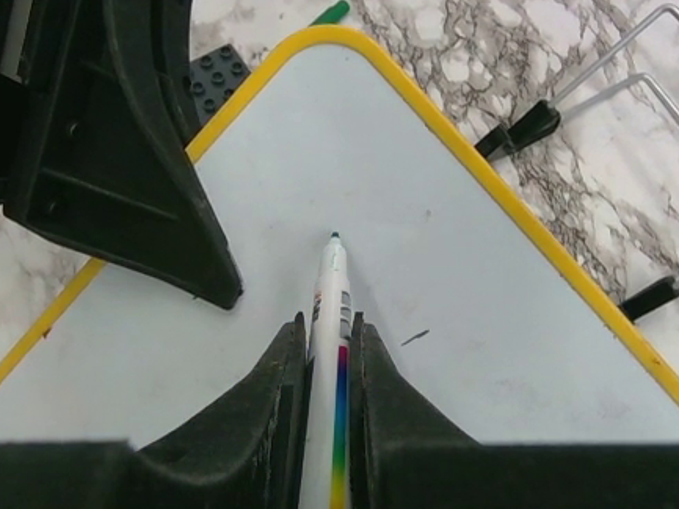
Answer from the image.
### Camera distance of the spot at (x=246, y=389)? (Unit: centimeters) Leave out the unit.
10.1

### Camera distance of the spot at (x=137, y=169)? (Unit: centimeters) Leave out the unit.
21.2

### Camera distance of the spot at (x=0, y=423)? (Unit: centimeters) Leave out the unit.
25.9

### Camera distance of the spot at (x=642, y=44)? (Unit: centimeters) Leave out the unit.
49.1

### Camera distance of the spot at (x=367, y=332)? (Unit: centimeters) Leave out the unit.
13.7

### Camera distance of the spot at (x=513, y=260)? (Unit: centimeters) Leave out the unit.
18.8

